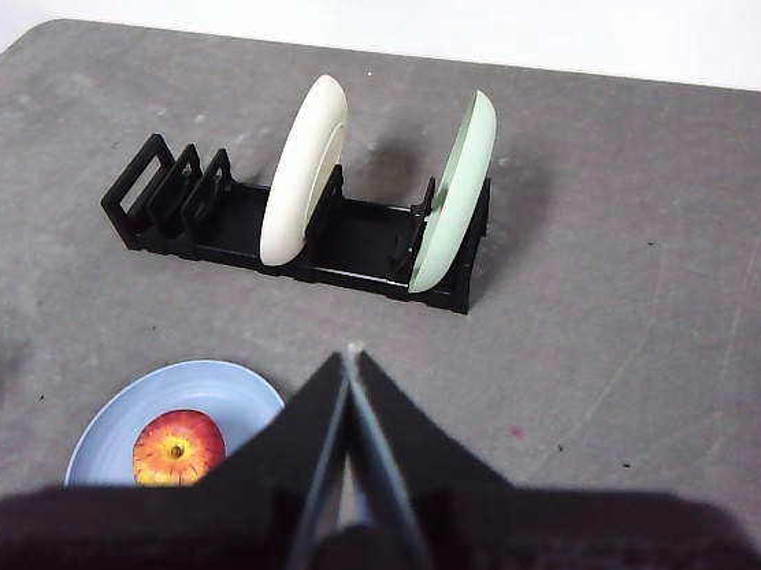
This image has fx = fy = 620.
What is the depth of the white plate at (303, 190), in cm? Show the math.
Physical size ≈ 18.3 cm
Opposite edges: (268, 265), (338, 82)
Size in the image = √((338 − 268)² + (265 − 82)²) = 196 px
Distance = focal length × physical size ÷ size in the image = 620 × 18.3 ÷ 196 = 57.9 cm
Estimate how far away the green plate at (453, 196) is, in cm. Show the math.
Physical size ≈ 17.3 cm
Opposite edges: (420, 292), (492, 104)
Size in the image = √((492 − 420)² + (292 − 104)²) = 201 px
Distance = focal length × physical size ÷ size in the image = 620 × 17.3 ÷ 201 = 53.4 cm
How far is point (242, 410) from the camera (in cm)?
57.4
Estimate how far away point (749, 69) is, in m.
0.756
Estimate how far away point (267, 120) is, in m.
0.838
